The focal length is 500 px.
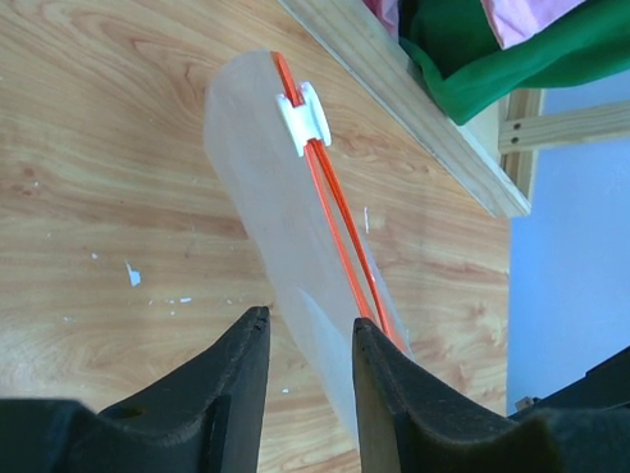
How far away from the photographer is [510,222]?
2.729 ft

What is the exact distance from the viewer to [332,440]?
0.450 m

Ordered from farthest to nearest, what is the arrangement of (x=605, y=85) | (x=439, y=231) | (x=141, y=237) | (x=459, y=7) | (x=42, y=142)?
1. (x=605, y=85)
2. (x=439, y=231)
3. (x=459, y=7)
4. (x=141, y=237)
5. (x=42, y=142)

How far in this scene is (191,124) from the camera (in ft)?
1.158

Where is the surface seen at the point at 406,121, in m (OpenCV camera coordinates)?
(0.098, -0.123, 0.544)

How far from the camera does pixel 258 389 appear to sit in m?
0.118

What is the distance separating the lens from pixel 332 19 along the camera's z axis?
0.426 metres

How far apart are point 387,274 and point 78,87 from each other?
1.118 ft

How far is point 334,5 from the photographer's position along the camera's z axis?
411 millimetres

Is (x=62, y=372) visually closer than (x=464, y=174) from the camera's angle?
Yes

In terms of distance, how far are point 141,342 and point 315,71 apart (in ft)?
0.909

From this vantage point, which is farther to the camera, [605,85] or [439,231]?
[605,85]

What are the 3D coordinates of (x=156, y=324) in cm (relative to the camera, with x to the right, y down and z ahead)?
(-10.4, 5.8, 32.6)

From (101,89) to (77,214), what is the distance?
0.258ft

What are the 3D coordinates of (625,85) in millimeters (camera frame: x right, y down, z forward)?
(421, -204, 686)

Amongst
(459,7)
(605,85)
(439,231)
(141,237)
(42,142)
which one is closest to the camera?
(42,142)

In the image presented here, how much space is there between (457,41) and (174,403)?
445 mm

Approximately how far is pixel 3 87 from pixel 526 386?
797mm

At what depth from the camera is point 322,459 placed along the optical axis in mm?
440

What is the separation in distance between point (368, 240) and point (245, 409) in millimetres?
411

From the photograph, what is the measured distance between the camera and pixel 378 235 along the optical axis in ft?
1.695

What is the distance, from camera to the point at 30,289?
270 mm

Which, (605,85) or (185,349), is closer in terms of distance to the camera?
(185,349)
